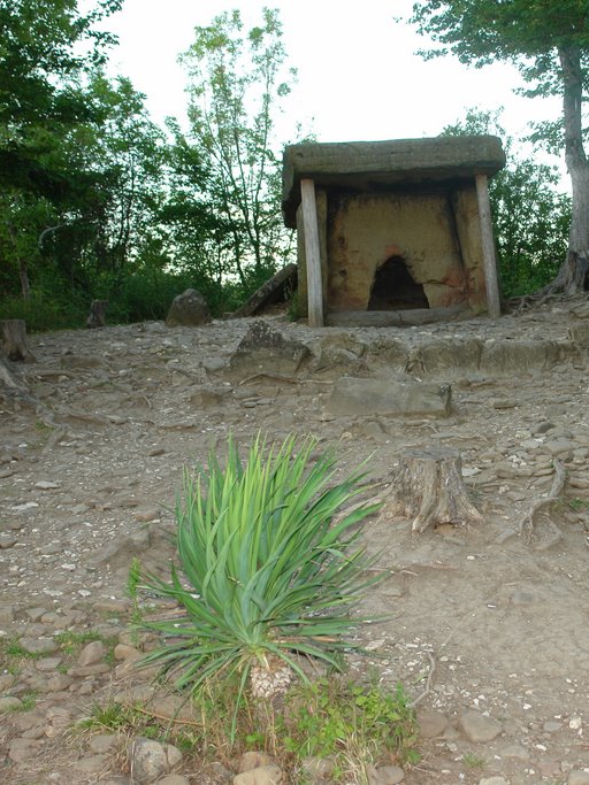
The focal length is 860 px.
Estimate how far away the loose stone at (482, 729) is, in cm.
323.6
